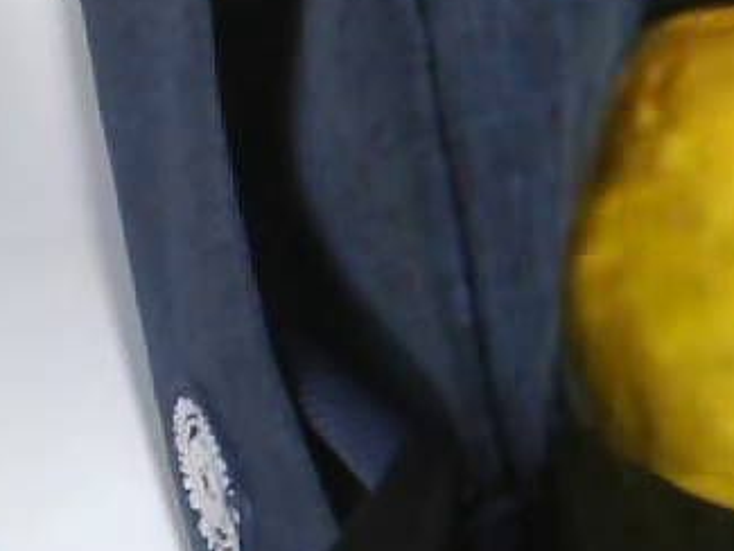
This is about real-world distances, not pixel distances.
The straight-line distance between the spot at pixel (493,168) and the spot at pixel (615,540) is 3.5 centimetres.
The nearer to the camera, of the spot at pixel (1,479) and the spot at pixel (615,540), is the spot at pixel (615,540).
For the spot at pixel (547,337) versus the spot at pixel (107,310), the deeper object is the spot at pixel (107,310).
The camera's distance to the spot at pixel (439,276) comes out to 10.6 centimetres.
The camera is separated from the spot at pixel (493,168) by 10.5 centimetres.
Going straight from the spot at pixel (547,337) to the spot at pixel (439,276) covers 1.2 centimetres.
The spot at pixel (558,10) sits 10.8 centimetres from the camera.
